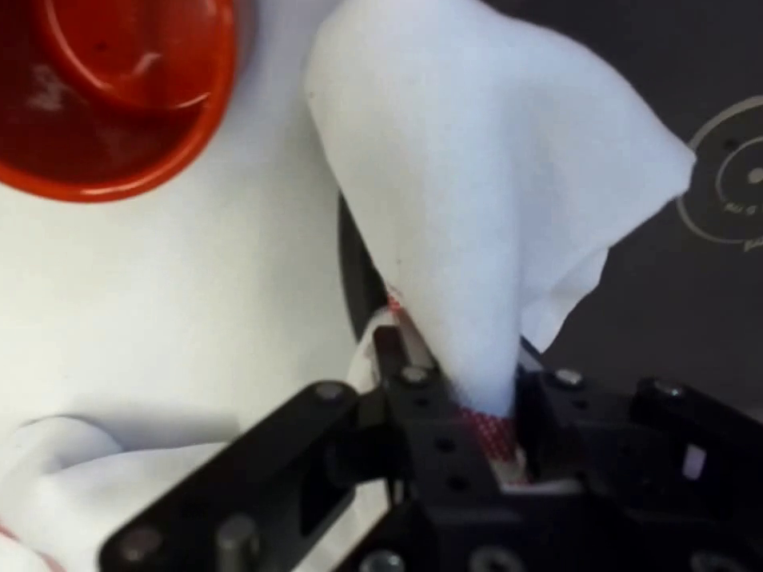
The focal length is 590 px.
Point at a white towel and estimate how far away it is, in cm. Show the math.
Pixel: (505, 154)
Endpoints: (377, 267), (560, 35)
Apparent size = sqrt((560 - 377)^2 + (267 - 35)^2) = 295 px
Actual size: about 7.0 cm
Distance from the camera = focal length * actual size / apparent size = 590 * 7.0 / 295 = 14.0 cm
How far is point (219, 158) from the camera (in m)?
0.24
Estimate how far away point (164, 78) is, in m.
0.22
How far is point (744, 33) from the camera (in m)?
0.19
